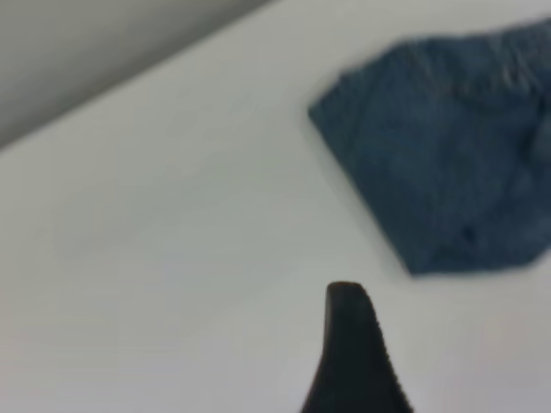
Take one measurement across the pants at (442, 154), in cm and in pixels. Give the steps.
Real span: about 24.9 cm
Endpoints: (425, 39), (461, 272)
Apparent span = sqrt((461 - 425)^2 + (272 - 39)^2) = 236 px
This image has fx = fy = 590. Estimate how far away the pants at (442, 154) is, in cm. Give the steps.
Distance = focal length * real span / apparent span = 590 * 24.9 / 236 = 62.2 cm
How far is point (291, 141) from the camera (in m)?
0.637
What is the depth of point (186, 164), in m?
0.648
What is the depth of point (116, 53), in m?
0.750
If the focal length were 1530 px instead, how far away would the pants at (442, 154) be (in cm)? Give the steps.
Distance = focal length * real span / apparent span = 1530 * 24.9 / 236 = 161.4 cm
